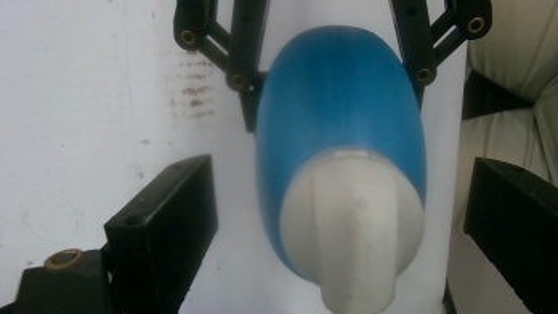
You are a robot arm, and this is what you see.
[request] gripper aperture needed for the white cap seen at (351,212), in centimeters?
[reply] About 3.4 centimetres
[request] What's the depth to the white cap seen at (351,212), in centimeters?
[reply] About 7.3 centimetres
